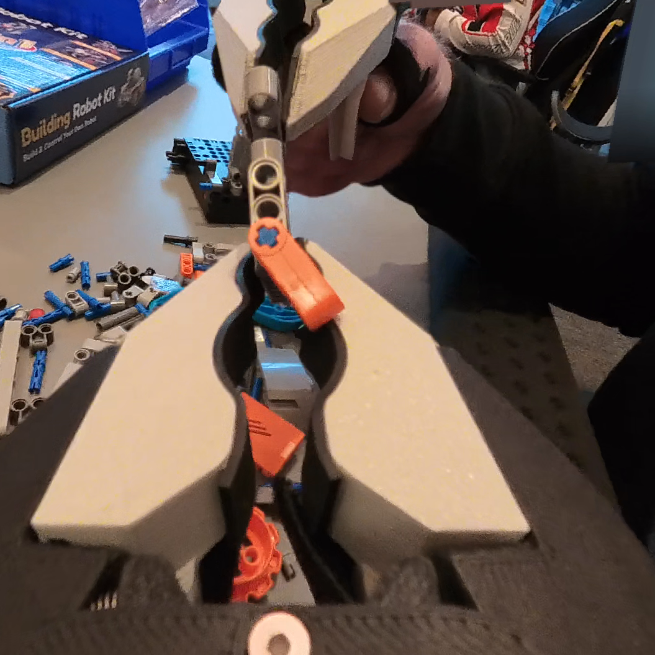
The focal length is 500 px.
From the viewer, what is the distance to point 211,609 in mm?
53

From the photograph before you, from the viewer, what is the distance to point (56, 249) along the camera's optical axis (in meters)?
0.305

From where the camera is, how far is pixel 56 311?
261 millimetres

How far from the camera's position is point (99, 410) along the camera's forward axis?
78 millimetres

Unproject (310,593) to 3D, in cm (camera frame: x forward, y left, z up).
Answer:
(20.6, 0.9, -10.5)

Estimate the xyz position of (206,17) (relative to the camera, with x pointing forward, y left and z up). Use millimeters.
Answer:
(627, 164, 412)

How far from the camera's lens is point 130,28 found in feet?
1.521

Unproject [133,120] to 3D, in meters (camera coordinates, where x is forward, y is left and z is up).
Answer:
(0.480, 0.200, 0.212)

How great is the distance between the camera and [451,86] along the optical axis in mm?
276

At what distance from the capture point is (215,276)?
11.3cm

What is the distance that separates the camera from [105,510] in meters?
0.065

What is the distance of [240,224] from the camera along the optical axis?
15.56 inches
